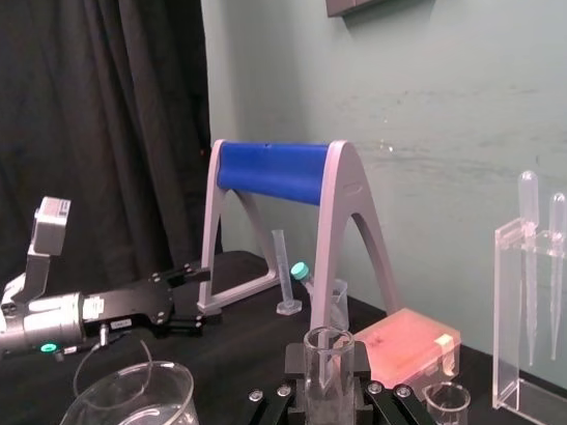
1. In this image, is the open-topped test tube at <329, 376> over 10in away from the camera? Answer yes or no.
No.
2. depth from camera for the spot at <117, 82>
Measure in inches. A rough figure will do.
Approximately 42in.
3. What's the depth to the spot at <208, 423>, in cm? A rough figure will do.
Approximately 44cm.
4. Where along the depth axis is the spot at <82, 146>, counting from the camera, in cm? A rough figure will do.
Approximately 117cm.
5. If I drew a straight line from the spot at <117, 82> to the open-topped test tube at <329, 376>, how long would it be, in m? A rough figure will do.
Approximately 1.09m.
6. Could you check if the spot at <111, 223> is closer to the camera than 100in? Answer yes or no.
Yes.
